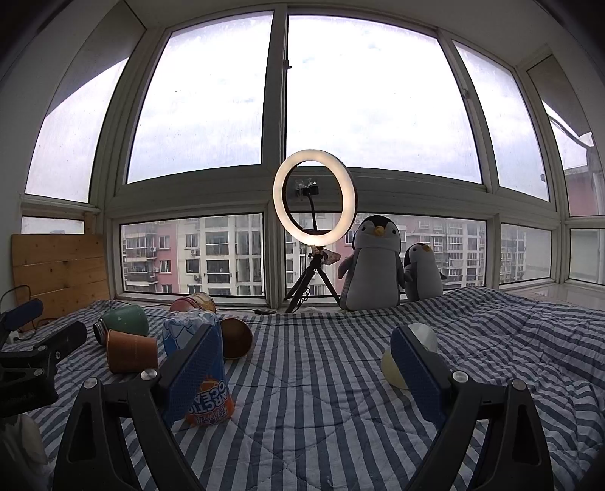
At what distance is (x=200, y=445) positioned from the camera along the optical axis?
165 millimetres

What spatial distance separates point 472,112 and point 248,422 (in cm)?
133.1

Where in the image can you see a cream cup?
(393, 364)

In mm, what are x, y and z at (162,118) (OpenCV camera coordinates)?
(-583, -595, 699)

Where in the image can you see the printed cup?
(211, 362)

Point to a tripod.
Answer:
[312, 263]

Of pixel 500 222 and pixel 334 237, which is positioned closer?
pixel 334 237

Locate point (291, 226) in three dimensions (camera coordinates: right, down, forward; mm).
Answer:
(-34, -103, 666)

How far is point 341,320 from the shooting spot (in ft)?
1.861

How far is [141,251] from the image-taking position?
77.9cm

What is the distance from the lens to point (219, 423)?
206 millimetres

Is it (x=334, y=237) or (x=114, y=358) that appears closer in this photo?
(x=114, y=358)

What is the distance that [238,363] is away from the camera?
1.189 feet

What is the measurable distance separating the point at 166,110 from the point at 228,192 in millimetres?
526

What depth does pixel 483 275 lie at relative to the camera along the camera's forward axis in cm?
81.1

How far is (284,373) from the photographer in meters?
0.332

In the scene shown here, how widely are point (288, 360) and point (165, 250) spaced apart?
67.7 cm

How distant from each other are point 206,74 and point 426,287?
3.890 ft

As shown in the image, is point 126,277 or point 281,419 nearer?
point 281,419

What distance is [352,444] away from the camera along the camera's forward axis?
0.584ft
